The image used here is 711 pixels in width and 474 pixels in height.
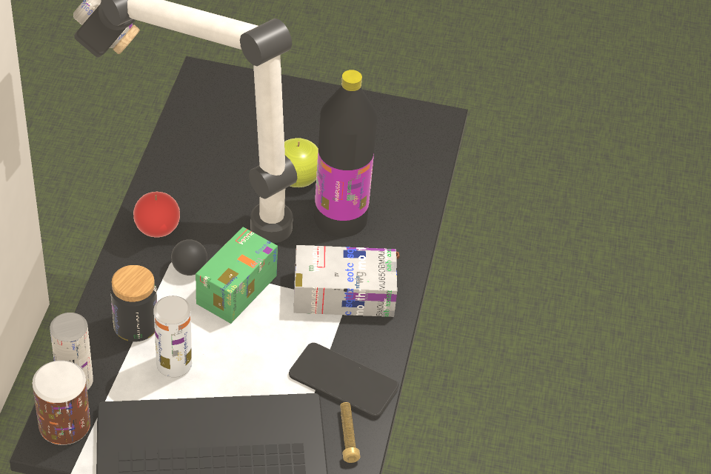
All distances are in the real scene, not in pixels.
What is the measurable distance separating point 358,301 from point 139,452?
1.373ft

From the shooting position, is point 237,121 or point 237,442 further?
point 237,121

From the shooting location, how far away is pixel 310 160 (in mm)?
2580

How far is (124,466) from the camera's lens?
7.283 ft

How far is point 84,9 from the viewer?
2.66 meters

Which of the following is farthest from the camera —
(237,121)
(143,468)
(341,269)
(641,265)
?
(641,265)

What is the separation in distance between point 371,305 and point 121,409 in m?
0.42

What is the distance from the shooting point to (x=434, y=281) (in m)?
3.59

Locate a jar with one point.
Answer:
[133, 303]

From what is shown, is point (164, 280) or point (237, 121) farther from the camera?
point (237, 121)

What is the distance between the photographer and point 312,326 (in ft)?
7.96

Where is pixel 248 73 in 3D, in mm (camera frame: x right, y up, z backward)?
(-192, 292, -2813)

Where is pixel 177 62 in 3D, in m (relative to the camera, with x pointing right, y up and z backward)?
(-0.457, 0.448, -4.035)

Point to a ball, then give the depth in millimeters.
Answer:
(189, 257), 2441 millimeters

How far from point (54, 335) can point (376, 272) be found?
50.9 cm

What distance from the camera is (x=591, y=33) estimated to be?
13.829ft

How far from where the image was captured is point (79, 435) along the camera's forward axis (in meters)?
2.25

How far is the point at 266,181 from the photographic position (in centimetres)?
243.6

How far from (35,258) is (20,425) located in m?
0.35
